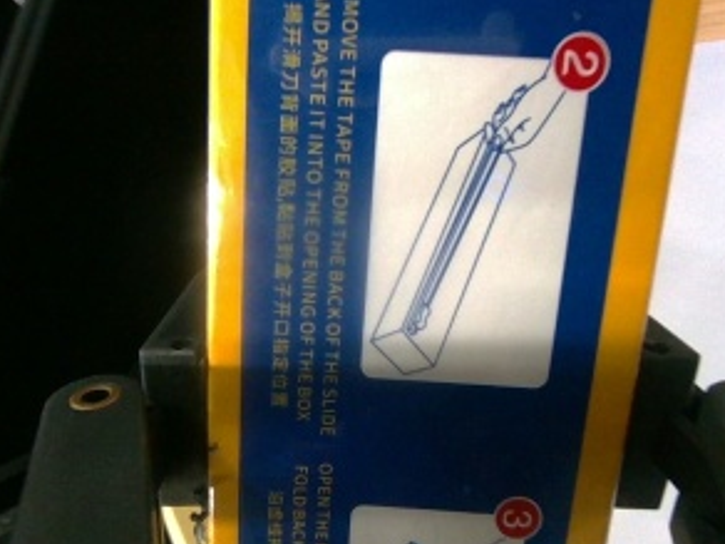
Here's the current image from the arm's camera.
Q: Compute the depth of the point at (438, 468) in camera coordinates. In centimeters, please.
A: The point at (438, 468) sits about 7.4 centimeters away.
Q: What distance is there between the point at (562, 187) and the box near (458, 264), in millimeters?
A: Best guess: 16 millimeters.
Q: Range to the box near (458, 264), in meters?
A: Around 0.069 meters.
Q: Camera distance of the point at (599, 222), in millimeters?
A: Somewhere near 68 millimeters.
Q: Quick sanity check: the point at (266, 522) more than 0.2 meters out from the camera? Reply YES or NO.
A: NO
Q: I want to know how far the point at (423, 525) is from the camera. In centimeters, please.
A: The camera is 7.6 centimeters from the point at (423, 525).
